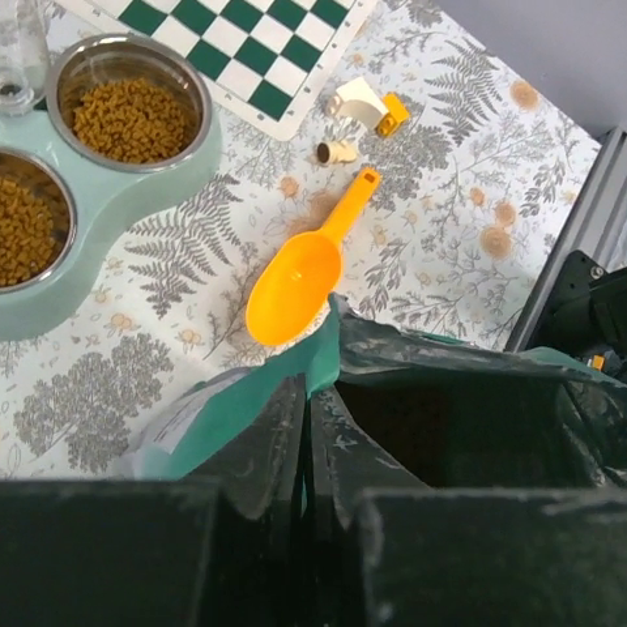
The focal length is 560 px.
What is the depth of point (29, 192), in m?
0.46
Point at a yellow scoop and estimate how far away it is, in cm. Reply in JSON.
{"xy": [298, 280], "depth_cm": 49.9}
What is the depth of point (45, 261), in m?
0.45
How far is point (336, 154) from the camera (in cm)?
57.2
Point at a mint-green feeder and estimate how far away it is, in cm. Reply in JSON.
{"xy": [98, 192], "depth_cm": 44.5}
